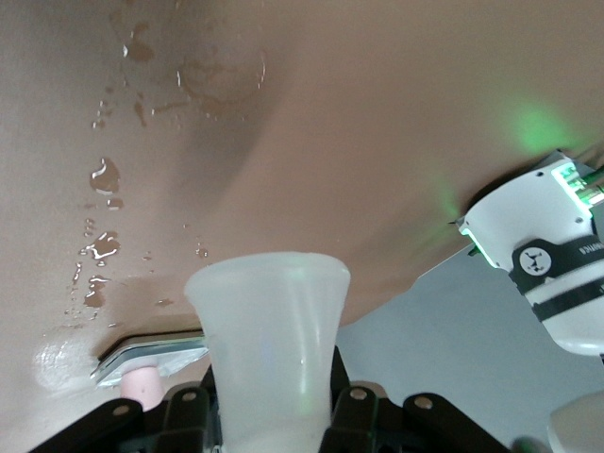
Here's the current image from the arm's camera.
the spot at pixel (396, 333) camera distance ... 165.2cm
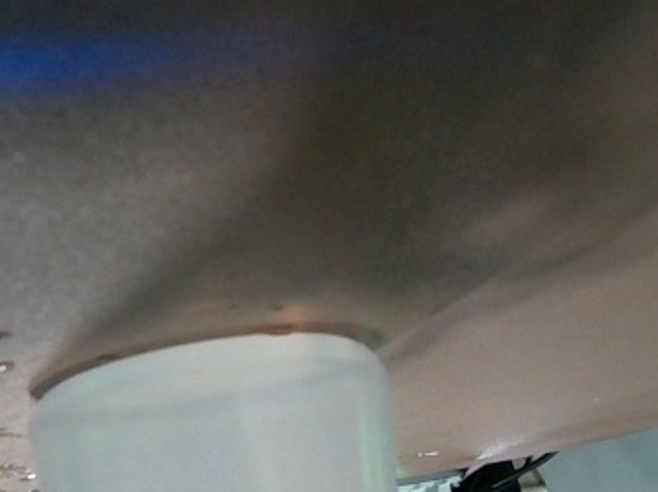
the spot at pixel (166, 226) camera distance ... 7.7cm
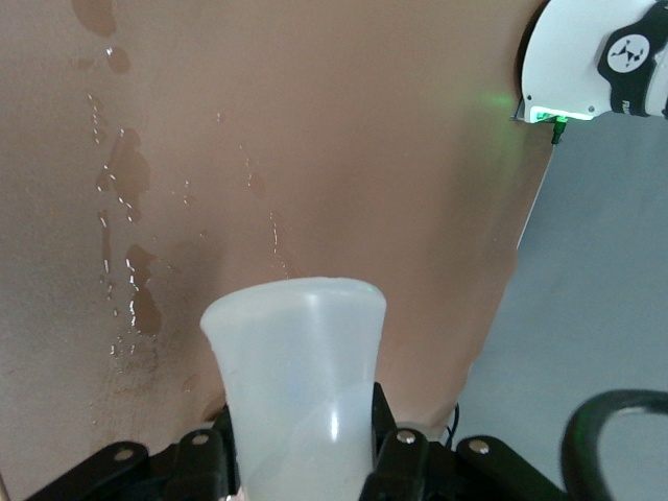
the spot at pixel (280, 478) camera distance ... 11.6cm
